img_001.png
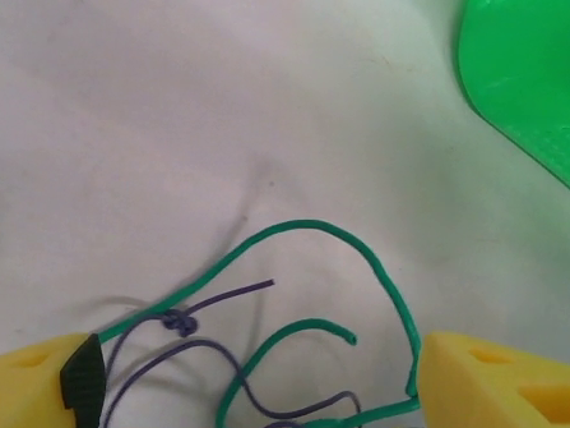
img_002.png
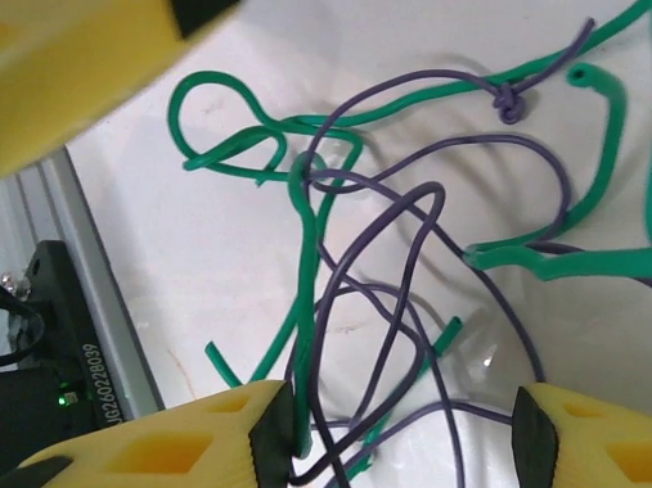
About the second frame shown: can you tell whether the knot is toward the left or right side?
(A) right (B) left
(A) right
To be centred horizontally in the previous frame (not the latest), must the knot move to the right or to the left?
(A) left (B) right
(B) right
